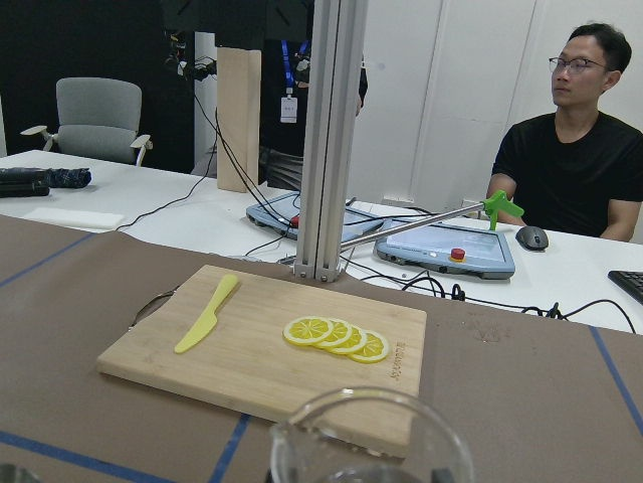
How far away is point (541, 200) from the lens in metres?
1.612

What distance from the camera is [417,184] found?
2551 millimetres

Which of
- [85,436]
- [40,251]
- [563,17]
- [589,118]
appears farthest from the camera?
[563,17]

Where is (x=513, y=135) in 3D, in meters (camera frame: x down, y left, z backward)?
(-0.373, -0.683, -1.658)

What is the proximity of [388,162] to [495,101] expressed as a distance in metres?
0.613

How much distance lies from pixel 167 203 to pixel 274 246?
0.377 m

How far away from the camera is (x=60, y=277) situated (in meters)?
0.660

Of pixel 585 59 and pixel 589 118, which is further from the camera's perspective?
pixel 589 118

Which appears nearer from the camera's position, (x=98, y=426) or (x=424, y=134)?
(x=98, y=426)

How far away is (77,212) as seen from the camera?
112.2cm

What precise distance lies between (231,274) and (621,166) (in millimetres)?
1362

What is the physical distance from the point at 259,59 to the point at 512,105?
4.969ft

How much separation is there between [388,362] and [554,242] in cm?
89.2

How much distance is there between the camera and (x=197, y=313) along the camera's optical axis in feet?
1.883

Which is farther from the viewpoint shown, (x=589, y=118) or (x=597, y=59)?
(x=589, y=118)

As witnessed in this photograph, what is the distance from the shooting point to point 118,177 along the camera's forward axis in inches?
54.92

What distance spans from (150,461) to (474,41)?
2332 mm

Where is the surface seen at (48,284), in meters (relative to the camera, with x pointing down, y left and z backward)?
(0.061, 0.379, -0.641)

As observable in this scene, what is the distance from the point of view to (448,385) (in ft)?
1.706

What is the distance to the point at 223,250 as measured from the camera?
101.5 cm

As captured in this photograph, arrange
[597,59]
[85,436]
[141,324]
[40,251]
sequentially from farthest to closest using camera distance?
[597,59]
[40,251]
[141,324]
[85,436]

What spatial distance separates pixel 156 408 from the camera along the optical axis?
1.492ft

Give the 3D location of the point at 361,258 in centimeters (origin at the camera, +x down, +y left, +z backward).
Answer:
(4.0, -8.5, -102.5)
